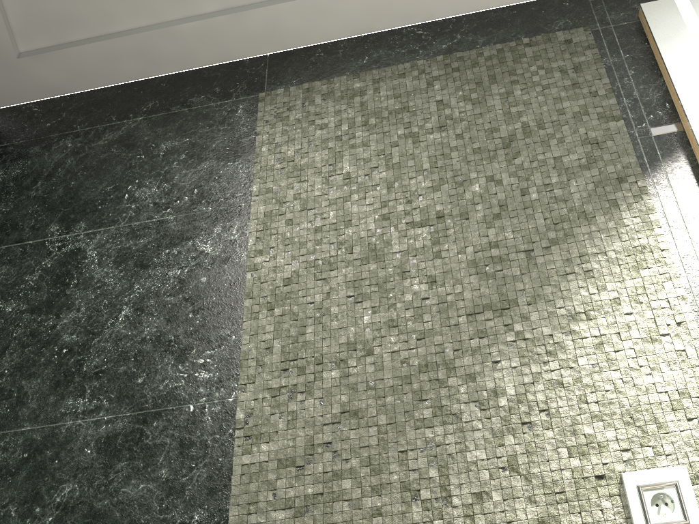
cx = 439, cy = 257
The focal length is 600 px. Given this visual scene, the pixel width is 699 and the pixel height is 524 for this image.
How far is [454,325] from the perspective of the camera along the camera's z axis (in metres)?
1.38

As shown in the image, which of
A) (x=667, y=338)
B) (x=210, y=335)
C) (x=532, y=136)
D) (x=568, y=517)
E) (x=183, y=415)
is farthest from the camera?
(x=532, y=136)

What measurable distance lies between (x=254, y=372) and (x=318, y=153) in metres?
0.66

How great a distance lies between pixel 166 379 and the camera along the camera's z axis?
1.44m

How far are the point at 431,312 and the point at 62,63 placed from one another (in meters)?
1.52

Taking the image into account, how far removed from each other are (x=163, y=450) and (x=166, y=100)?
1155 millimetres

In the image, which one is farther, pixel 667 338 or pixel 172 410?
pixel 172 410

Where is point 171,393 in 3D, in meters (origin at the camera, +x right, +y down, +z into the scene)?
(-0.63, 0.32, 1.42)

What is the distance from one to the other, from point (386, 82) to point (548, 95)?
19.6 inches

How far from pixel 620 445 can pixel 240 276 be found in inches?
39.5

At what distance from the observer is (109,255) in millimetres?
1660

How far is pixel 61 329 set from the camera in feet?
5.12

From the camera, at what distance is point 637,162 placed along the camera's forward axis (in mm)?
1519

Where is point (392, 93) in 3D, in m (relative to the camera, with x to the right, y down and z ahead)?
(-0.14, -0.49, 1.79)

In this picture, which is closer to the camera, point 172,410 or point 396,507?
point 396,507

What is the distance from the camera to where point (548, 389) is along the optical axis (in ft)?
4.17

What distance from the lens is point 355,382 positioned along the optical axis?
135 centimetres

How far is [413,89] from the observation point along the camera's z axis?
5.85 ft

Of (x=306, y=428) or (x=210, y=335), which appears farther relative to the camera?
(x=210, y=335)

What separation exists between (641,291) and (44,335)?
1511mm

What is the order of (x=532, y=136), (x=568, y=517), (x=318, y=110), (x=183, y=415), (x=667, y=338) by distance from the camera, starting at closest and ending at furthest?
(x=568, y=517) → (x=667, y=338) → (x=183, y=415) → (x=532, y=136) → (x=318, y=110)

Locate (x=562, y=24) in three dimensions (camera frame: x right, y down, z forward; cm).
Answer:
(38, -71, 182)

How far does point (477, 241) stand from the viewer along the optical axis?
148 centimetres
